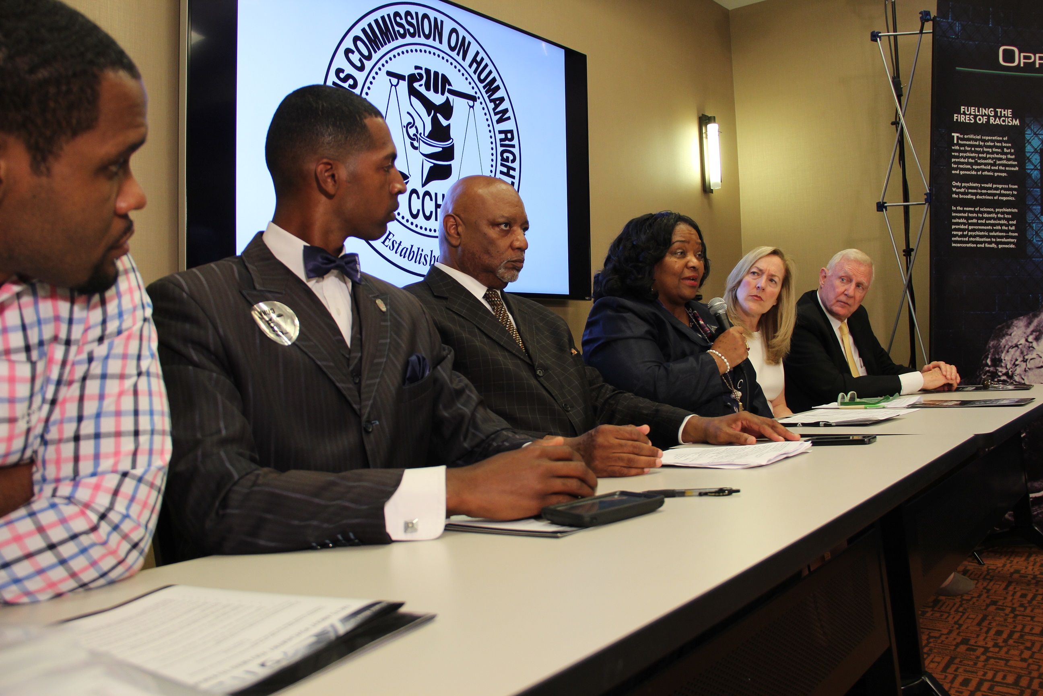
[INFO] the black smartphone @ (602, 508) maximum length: 0.15 meters.
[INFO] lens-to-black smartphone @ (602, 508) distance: 1.29 meters.
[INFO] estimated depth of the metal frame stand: 4.40 meters.
